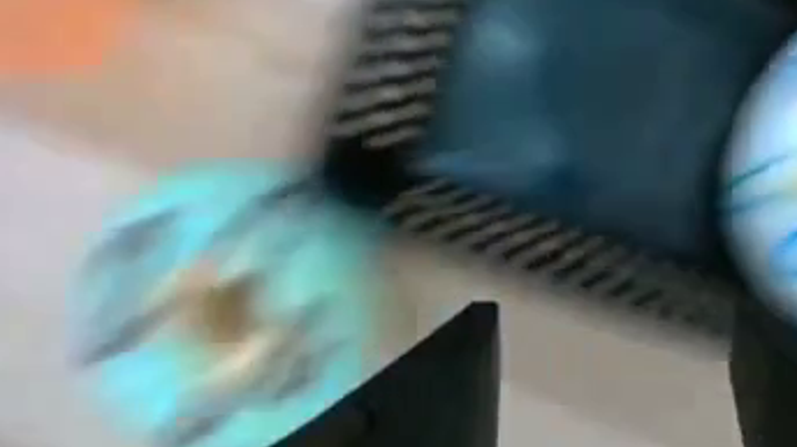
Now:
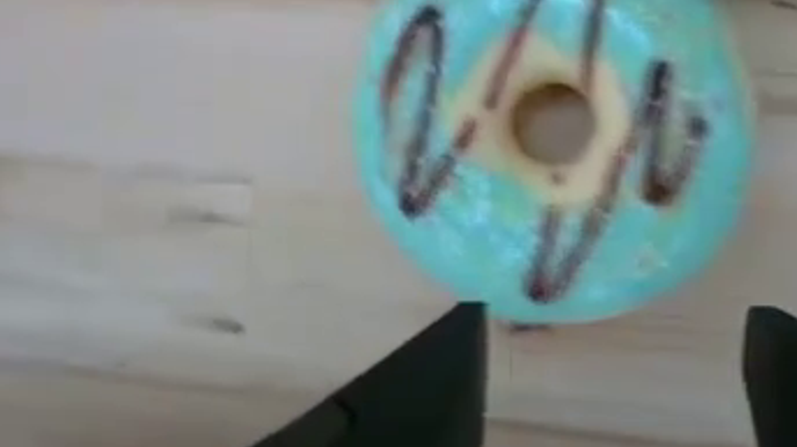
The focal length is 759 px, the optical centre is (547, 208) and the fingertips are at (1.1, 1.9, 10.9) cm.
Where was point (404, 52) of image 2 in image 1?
[137, 238]
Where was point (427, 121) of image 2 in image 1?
[132, 292]
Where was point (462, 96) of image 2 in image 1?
[166, 282]
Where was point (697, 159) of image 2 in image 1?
[322, 369]
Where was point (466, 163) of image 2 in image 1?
[157, 328]
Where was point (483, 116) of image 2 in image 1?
[179, 300]
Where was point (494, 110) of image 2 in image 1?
[189, 297]
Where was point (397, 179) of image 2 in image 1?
[85, 332]
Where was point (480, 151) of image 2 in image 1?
[172, 321]
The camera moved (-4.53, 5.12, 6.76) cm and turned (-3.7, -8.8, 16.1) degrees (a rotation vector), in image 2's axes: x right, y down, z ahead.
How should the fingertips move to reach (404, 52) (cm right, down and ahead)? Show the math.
Match in image 1: (137, 238)
Lens distortion: small
Without the rotation = (137, 238) rotated by (3.7, 8.8, -16.1) degrees = (293, 278)
Disparity in y = 278 - 52 = 226 px
Pixels from centre = 278 - 208 = 70 px
Depth = (focal length * move down - pixels from centre * move ahead) / disparity = (759 * 5.12 - 70 * 6.76) / 226 = (3886.08 - 473.2) / 226 = 3412.88 / 226 = 15.1 cm
Right of the camera = (x - centre x) * depth / focal length = (404 - 547) * 15.1 / 759 = -2.8 cm
Down from the camera = (y - centre y) * depth / focal length = (52 - 208) * 15.1 / 759 = -3.1 cm
Offset = (right, down, depth) - fingertips = (-2.8, -3.1, 15.1) - (1.1, 1.9, 10.9) = (-3.9, -5.0, 4.2) cm
If I closed now, would that point be between the fingertips? no
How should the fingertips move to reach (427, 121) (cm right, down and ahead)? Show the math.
Match in image 1: (132, 292)
Lens distortion: small
Without the rotation = (132, 292) rotated by (3.7, 8.8, -16.1) degrees = (303, 327)
Disparity in y = 327 - 121 = 206 px
Pixels from centre = 327 - 208 = 119 px
Depth = (focal length * move down - pixels from centre * move ahead) / disparity = (759 * 5.12 - 119 * 6.76) / 206 = (3886.08 - 804.44) / 206 = 3081.64 / 206 = 15.0 cm
Right of the camera = (x - centre x) * depth / focal length = (427 - 547) * 15.0 / 759 = -2.4 cm
Down from the camera = (y - centre y) * depth / focal length = (121 - 208) * 15.0 / 759 = -1.7 cm
Offset = (right, down, depth) - fingertips = (-2.4, -1.7, 15.0) - (1.1, 1.9, 10.9) = (-3.5, -3.6, 4.1) cm
If I closed now, would that point be between the fingertips? no
